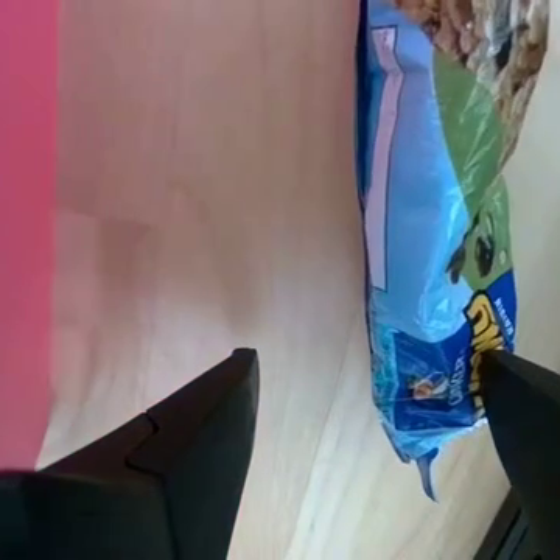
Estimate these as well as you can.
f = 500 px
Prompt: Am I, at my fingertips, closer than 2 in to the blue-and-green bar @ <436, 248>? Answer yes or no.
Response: Yes.

